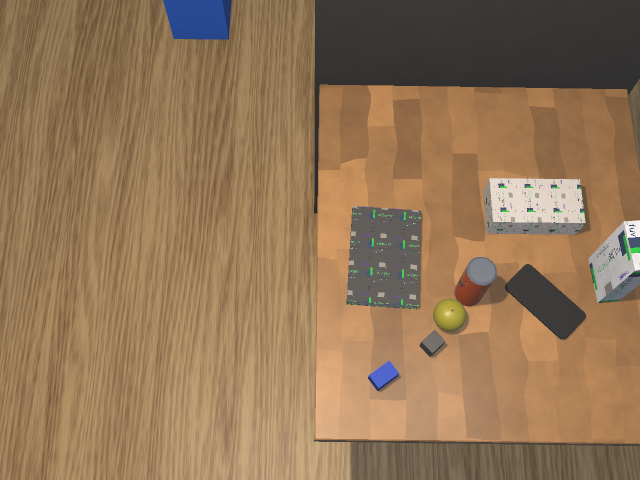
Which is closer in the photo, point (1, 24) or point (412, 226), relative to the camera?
point (412, 226)

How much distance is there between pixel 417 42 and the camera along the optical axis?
1502 mm

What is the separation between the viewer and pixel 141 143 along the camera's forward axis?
7.735ft

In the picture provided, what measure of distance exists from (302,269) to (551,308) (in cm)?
90.1

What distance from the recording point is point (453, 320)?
1399mm

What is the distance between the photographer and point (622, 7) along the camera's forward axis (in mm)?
1398

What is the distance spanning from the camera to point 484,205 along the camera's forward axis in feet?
5.050

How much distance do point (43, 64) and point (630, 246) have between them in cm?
190.7

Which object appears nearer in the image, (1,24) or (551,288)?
(551,288)

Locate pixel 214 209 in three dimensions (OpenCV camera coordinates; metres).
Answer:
(-0.312, -0.090, 2.278)

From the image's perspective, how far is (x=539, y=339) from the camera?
144.0 cm

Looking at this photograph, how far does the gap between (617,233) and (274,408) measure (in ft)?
3.486

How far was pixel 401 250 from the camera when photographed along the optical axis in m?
1.483

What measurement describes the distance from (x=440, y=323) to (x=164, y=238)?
1.082 m

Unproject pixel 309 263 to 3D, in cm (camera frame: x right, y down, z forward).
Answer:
(-3.0, 6.8, 221.7)

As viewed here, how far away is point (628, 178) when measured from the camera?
1566 millimetres

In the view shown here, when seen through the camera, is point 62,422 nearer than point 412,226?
No

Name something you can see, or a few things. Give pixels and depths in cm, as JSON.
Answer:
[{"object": "phone", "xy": [545, 301], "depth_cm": 145.9}, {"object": "box", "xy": [617, 263], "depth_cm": 136.4}]
